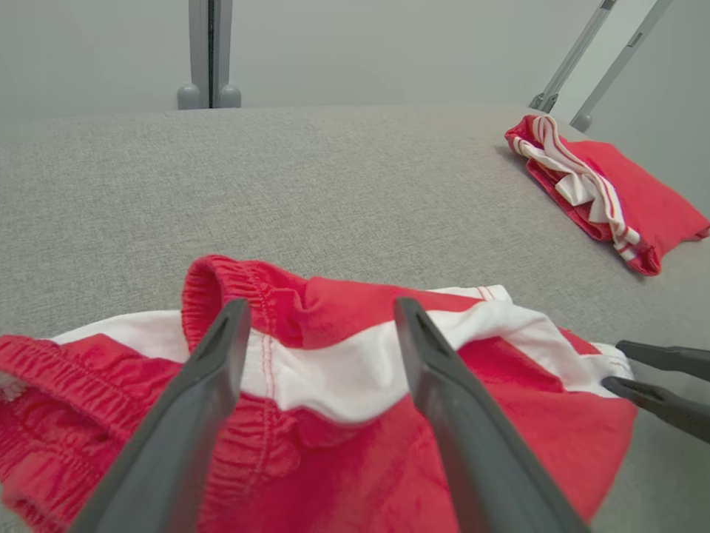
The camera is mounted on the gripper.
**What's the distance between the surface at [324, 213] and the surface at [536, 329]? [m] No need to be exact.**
0.16 metres

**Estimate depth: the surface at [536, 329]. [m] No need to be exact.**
0.18 metres

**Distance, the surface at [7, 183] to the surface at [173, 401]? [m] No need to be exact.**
0.25 metres

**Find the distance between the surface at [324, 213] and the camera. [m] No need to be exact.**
0.26 metres

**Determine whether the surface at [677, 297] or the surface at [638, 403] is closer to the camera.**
the surface at [638, 403]

